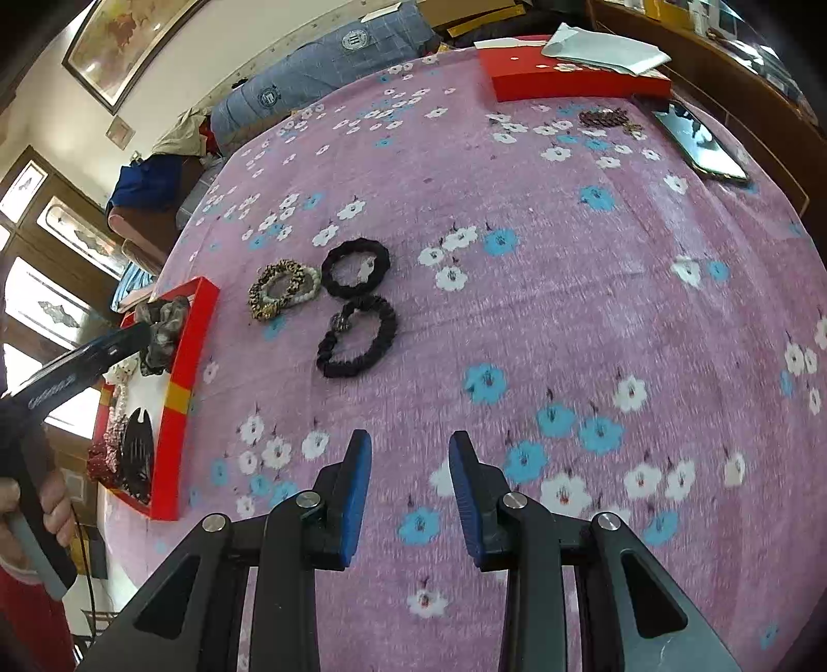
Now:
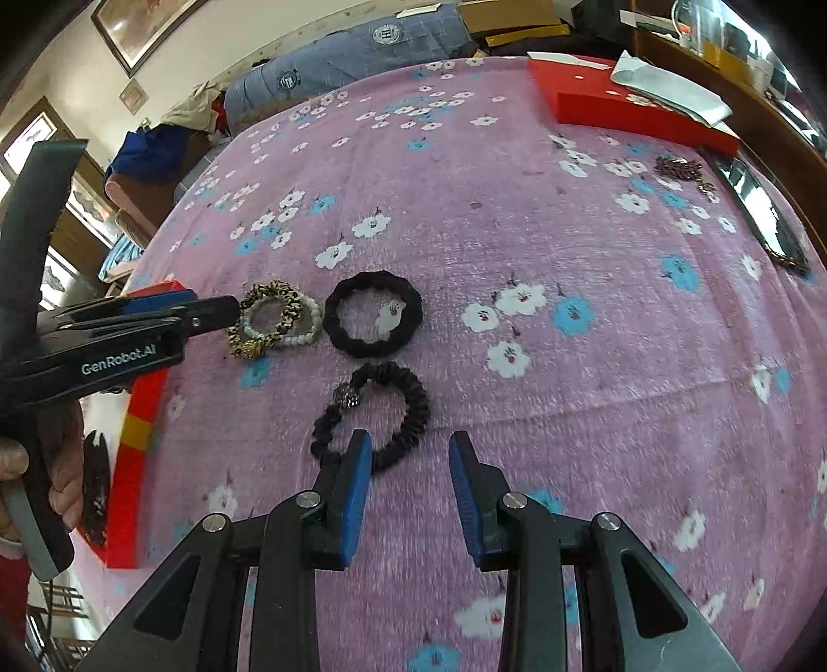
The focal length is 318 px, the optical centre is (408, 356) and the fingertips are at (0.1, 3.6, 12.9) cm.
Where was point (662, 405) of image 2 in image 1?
[580, 292]
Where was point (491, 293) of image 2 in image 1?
[438, 239]
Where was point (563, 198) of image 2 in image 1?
[495, 161]
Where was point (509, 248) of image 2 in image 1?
[452, 206]
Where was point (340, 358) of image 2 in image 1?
[335, 302]
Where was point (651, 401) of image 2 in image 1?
[569, 291]
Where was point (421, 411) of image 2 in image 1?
[391, 322]
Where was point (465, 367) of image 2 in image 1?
[420, 289]
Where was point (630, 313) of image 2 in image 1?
[547, 233]
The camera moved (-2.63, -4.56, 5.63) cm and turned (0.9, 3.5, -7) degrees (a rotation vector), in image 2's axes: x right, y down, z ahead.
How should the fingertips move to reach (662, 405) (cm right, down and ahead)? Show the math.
Same point in image 1: (580, 292)
Lens distortion: too large to triangulate
Depth ~ 11.4 cm
Right of the camera ~ 12.1 cm
Down from the camera ~ 2.3 cm
From the fingertips = (right, down, depth) - fingertips = (12.1, 2.3, 11.4) - (0.1, 3.6, 12.9) = (12.0, -1.3, -1.5) cm
If I closed now, would that point be between the fingertips? no
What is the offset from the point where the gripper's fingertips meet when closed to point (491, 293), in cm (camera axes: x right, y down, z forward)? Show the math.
Same point in image 1: (438, 239)
Lens distortion: small
Corrected for the turn = (438, 239) rotated by (-0.9, -3.5, 7) degrees = (432, 249)
Disparity in x = 432 - 491 = -59 px
Pixels from centre = 432 - 408 = 24 px
Depth = (focal length * move right - pixels from centre * move ahead) / disparity = (318 * (-2.63) - 24 * 5.63) / (-59) = (-836.34 - 135.12) / (-59) = -971.46 / (-59) = 16.5 cm
Right of the camera ~ 4.5 cm
Down from the camera ~ -3.4 cm
From the fingertips = (right, down, depth) - fingertips = (4.5, -3.4, 16.5) - (0.1, 3.6, 12.9) = (4.4, -7.0, 3.6) cm
If I closed now, would that point be between the fingertips? no
